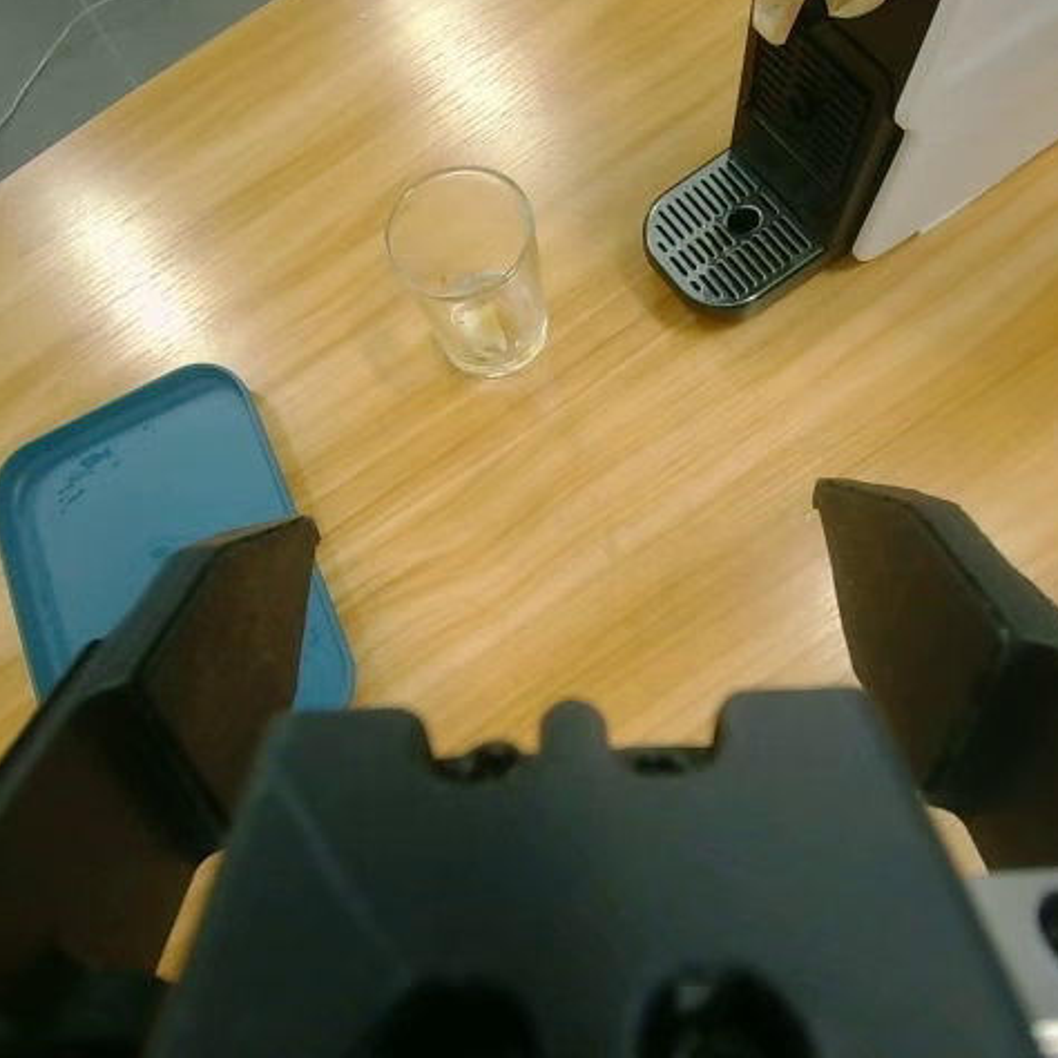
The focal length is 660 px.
- I'm about to grab the drip tray. How wide is it?
[A] 141 mm
[B] 83 mm
- B
